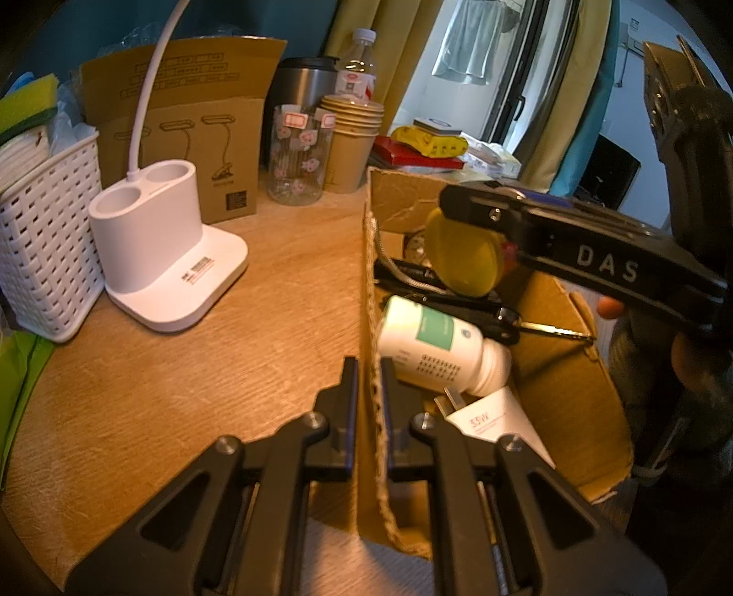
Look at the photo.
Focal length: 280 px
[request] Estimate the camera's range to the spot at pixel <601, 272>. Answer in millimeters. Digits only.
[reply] 61
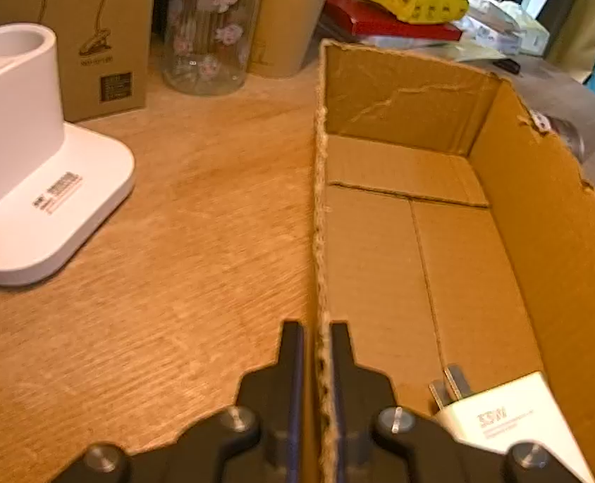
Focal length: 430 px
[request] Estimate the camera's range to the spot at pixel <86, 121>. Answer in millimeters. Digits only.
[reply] 243
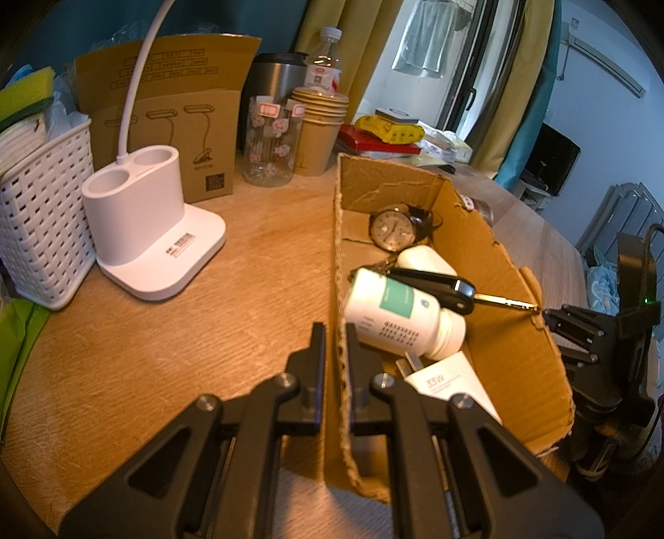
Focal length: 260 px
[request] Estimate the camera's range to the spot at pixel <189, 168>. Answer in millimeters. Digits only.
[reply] 209
